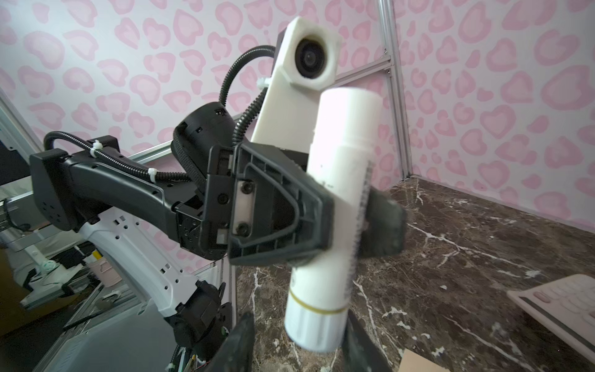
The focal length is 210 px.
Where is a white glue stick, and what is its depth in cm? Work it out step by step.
Pixel: (341, 149)
Endpoints: (312, 351), (351, 88)
Size in the image = sqrt((351 - 312)**2 + (351 - 88)**2) = 266 px
Real size ~ 8.8 cm
Distance from the camera = focal length * real size / size in the image = 210 * 8.8 / 266 = 6.9 cm
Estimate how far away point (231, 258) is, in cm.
11.7
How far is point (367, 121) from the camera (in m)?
0.073
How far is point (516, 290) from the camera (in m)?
0.353
